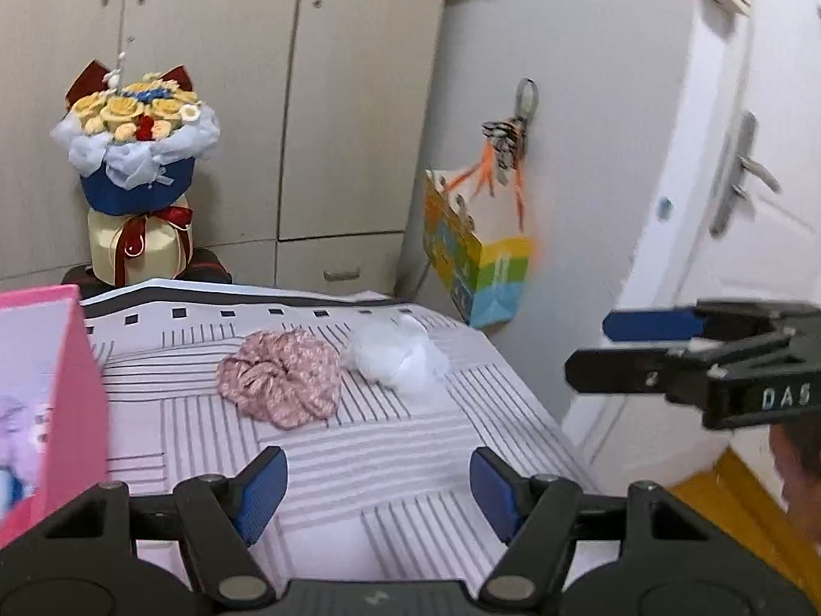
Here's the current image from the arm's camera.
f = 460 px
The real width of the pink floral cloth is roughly 4 inches.
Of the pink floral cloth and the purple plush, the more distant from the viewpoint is the pink floral cloth.
